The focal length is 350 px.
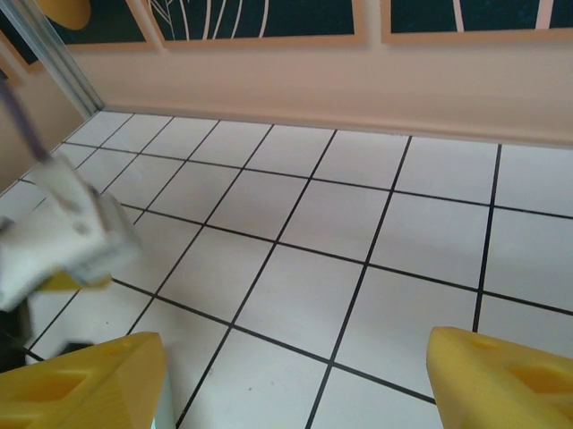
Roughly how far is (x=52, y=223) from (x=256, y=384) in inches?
7.73

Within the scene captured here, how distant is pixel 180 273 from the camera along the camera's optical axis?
15.22 inches

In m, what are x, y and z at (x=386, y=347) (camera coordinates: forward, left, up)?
(0.289, -0.082, -0.106)

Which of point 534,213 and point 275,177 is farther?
point 275,177

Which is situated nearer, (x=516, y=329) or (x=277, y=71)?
(x=516, y=329)

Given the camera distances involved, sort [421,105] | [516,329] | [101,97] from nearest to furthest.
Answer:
1. [516,329]
2. [421,105]
3. [101,97]

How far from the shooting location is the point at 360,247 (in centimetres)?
35.8

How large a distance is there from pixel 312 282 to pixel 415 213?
132mm

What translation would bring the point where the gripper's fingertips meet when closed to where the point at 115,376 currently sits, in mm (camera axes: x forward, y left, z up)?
(-23, 36, 2)

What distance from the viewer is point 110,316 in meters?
0.370

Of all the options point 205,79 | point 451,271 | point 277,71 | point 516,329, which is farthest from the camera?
point 205,79

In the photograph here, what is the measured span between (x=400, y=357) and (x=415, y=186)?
19.2 centimetres

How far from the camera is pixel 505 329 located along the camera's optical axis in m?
0.277

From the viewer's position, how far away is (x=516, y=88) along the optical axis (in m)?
0.384

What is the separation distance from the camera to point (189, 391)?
0.302 metres

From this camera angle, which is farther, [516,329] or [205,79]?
[205,79]

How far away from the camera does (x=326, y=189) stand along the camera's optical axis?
421mm

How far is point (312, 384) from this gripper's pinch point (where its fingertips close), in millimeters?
215

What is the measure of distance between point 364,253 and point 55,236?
0.260 m

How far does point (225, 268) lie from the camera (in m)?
0.378

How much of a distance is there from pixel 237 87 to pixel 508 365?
0.554 m

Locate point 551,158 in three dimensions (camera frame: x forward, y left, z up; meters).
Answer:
(0.375, -0.283, 0.064)

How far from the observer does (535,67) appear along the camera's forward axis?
0.361 metres

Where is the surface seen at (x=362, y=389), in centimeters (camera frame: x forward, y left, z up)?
(27.3, -5.9, -13.3)

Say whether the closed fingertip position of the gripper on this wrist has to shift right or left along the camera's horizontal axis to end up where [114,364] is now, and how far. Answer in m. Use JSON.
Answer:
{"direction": "left", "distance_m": 0.038}

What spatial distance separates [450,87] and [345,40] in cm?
13.7

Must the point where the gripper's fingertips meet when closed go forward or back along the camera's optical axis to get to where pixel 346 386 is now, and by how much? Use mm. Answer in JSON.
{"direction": "forward", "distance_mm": 183}
